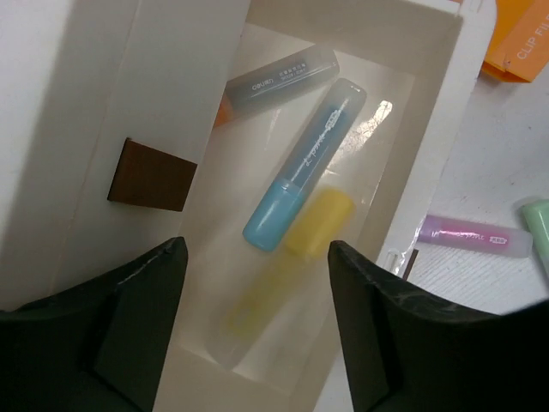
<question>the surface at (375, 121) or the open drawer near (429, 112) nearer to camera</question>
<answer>the open drawer near (429, 112)</answer>
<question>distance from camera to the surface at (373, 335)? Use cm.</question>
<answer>about 8.4 cm</answer>
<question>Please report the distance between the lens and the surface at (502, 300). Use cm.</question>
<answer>about 27.9 cm</answer>
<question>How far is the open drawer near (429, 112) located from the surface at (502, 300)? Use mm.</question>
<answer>about 212 mm</answer>
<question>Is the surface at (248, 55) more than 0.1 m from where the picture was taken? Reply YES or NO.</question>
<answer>YES</answer>
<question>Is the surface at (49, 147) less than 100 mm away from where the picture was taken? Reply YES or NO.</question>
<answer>YES</answer>
